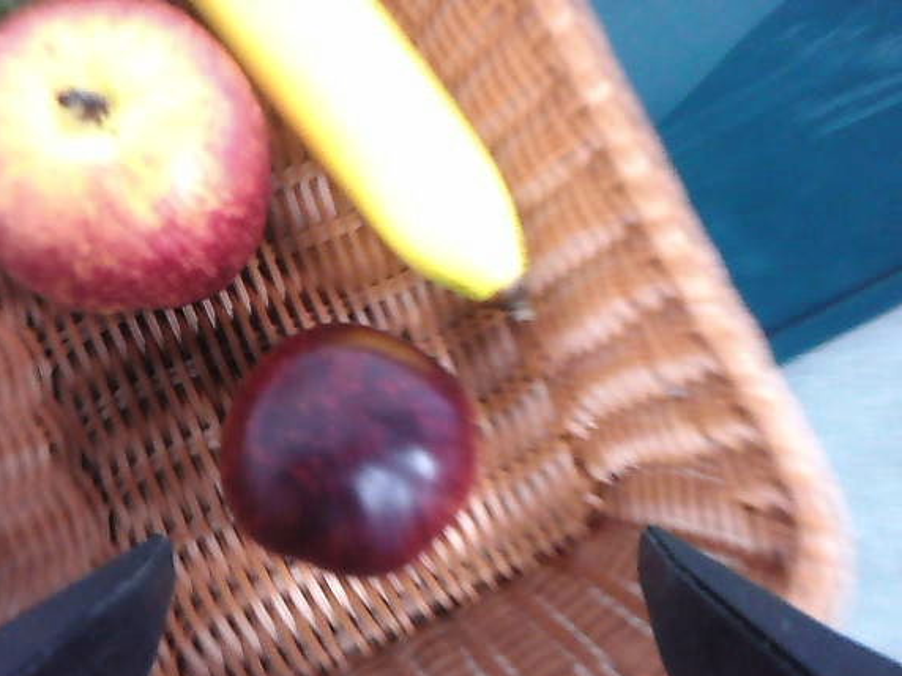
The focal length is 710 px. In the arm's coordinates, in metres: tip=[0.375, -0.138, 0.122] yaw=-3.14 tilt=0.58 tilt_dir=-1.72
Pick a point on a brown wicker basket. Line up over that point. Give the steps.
Brown wicker basket: at (59, 432)
Where the gripper would land: (398, 547)
Error right in the picture ≈ -0.089 m
Error up in the picture ≈ 0.031 m
Picture right, in the arm's axes = (cos(yaw), sin(yaw)) = (cos(-3.14), sin(-3.14)) = (-1.000, -0.002)
Picture up, in the arm's axes = (-sin(yaw), cos(yaw)) = (0.002, -1.000)
Move = error right * picture right + error up * picture up = -0.089 * (-1.000, -0.002) + 0.031 * (0.002, -1.000) = (0.089, -0.031) m
New position = tip + move = (0.375, -0.138) + (0.089, -0.031) = (0.464, -0.169) m
Distance to move = sqrt(0.089^2 + (-0.031)^2) = 0.094 m
Lined up already (within 0.02 m)? 0.094 >= 0.02, so no
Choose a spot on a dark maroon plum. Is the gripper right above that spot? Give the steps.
Dark maroon plum: at (350, 432)
Where the gripper would land: (398, 547)
Error right in the picture ≈ -0.011 m
Error up in the picture ≈ 0.024 m
Picture right, in the arm's axes = (cos(yaw), sin(yaw)) = (cos(-3.14), sin(-3.14)) = (-1.000, -0.002)
Picture up, in the arm's axes = (-sin(yaw), cos(yaw)) = (0.002, -1.000)
Move = error right * picture right + error up * picture up = -0.011 * (-1.000, -0.002) + 0.024 * (0.002, -1.000) = (0.011, -0.024) m
New position = tip + move = (0.375, -0.138) + (0.011, -0.024) = (0.386, -0.162) m
Distance to move = sqrt(0.011^2 + (-0.024)^2) = 0.026 m
Lined up (within 0.02 m)? 0.026 >= 0.02, so no
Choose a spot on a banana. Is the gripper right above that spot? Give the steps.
Banana: at (336, 66)
Where the gripper would land: (398, 547)
Error right in the picture ≈ -0.015 m
Error up in the picture ≈ 0.120 m
Picture right, in the arm's axes = (cos(yaw), sin(yaw)) = (cos(-3.14), sin(-3.14)) = (-1.000, -0.002)
Picture up, in the arm's axes = (-sin(yaw), cos(yaw)) = (0.002, -1.000)
Move = error right * picture right + error up * picture up = -0.015 * (-1.000, -0.002) + 0.120 * (0.002, -1.000) = (0.015, -0.120) m
New position = tip + move = (0.375, -0.138) + (0.015, -0.120) = (0.390, -0.258) m
Distance to move = sqrt(0.015^2 + (-0.120)^2) = 0.121 m
Lined up (within 0.02 m)? 0.121 >= 0.02, so no
